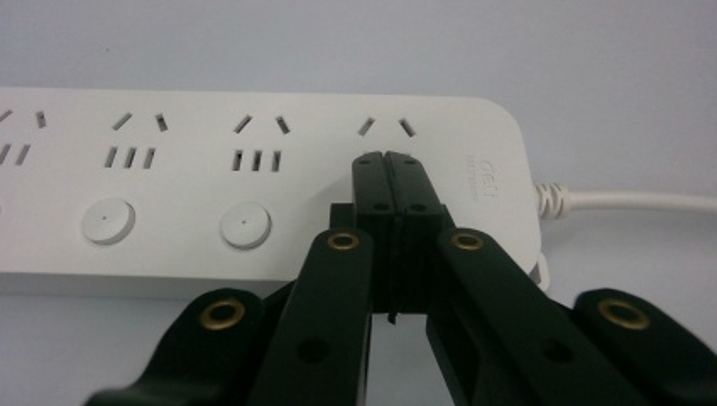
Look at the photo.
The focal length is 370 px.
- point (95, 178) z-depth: 116mm
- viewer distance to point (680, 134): 161mm
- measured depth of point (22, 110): 127mm
